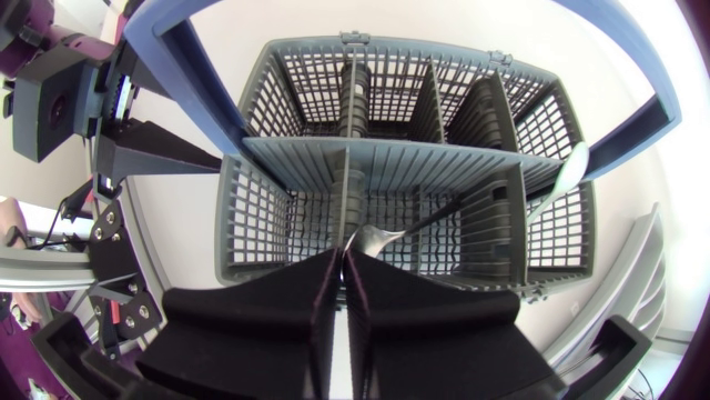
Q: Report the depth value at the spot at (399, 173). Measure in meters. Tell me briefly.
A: It's about 0.153 metres away.
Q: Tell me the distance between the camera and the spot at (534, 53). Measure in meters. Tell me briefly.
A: Looks like 0.263 metres.
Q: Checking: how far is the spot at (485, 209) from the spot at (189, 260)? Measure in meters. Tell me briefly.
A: That's roughly 0.290 metres.
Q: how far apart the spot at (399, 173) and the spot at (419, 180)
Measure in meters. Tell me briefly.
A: The distance is about 0.018 metres.
